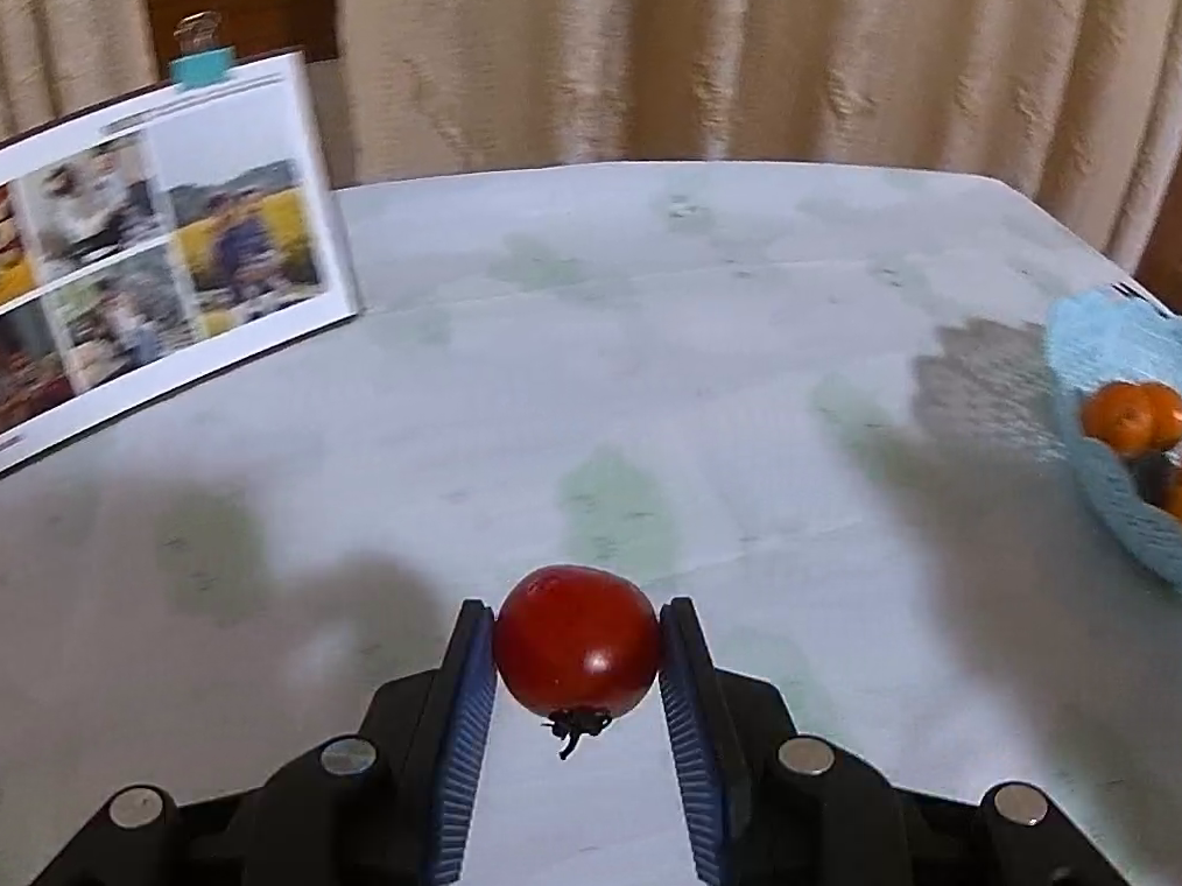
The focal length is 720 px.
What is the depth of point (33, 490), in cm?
25.7
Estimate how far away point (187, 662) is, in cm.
20.8
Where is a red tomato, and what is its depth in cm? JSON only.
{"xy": [574, 633], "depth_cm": 11.5}
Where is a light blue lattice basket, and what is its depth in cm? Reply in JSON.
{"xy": [1098, 338], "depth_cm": 31.7}
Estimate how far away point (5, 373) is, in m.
0.250
